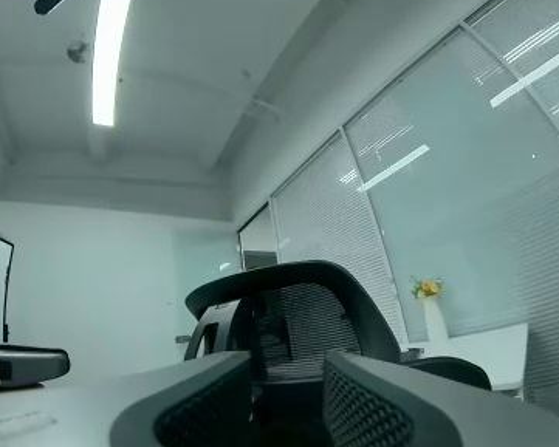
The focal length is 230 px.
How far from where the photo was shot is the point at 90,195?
2323 millimetres

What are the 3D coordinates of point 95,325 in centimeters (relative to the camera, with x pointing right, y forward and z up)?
(-183.2, 183.9, -97.2)

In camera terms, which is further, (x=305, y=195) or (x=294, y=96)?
(x=294, y=96)

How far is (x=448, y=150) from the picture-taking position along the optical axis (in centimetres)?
103.4

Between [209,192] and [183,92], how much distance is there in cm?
136.7

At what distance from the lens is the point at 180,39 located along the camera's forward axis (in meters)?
1.718

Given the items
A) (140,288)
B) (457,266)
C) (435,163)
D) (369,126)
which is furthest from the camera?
(140,288)

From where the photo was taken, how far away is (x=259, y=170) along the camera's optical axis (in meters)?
2.688

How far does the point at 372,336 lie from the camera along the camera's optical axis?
260mm

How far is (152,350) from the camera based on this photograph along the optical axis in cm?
201.3

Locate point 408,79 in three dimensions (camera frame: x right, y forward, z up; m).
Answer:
(0.792, 1.240, 0.917)

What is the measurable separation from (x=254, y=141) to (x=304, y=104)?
95.4 cm

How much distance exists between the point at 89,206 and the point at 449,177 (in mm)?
3286

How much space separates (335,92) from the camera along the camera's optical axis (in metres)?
1.770

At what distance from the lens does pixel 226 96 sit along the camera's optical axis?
2.363 metres

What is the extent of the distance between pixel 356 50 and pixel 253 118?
5.131 ft

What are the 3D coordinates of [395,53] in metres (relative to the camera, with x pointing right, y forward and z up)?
(0.768, 1.303, 1.165)

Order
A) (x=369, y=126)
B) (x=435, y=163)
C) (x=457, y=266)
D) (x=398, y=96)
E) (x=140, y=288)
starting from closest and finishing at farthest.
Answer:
1. (x=457, y=266)
2. (x=435, y=163)
3. (x=398, y=96)
4. (x=369, y=126)
5. (x=140, y=288)

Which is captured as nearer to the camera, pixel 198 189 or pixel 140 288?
pixel 140 288

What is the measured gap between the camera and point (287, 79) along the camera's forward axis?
240.0 centimetres

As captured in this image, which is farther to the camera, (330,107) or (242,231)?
(242,231)

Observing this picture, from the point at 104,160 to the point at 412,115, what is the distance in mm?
3257

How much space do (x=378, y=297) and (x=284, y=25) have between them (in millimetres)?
2317
